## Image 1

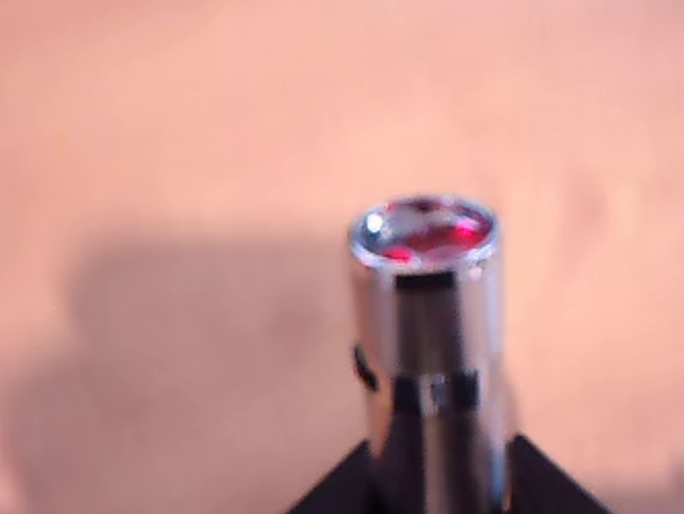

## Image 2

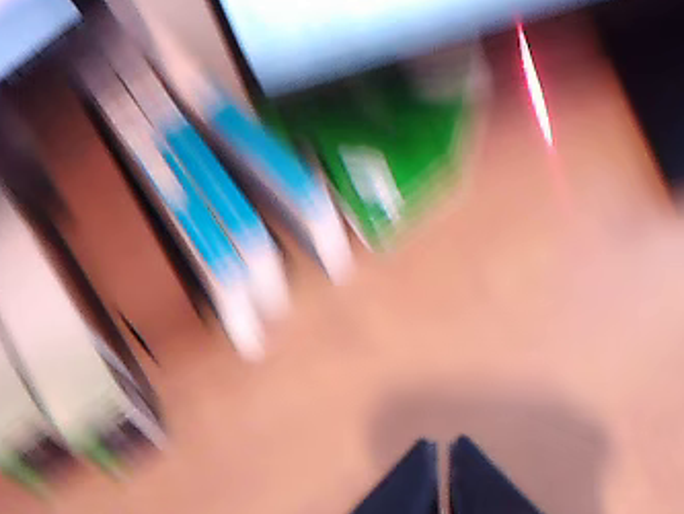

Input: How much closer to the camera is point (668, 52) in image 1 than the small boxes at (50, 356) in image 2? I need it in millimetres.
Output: 216 mm
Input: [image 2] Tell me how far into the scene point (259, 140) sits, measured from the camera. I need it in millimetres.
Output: Roughly 470 mm
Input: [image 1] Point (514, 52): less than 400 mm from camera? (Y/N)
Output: Y
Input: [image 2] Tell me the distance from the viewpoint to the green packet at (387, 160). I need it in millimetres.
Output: Roughly 496 mm
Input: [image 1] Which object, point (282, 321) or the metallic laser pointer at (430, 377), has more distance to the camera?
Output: Point (282, 321)
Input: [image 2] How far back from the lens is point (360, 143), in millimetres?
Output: Roughly 504 mm
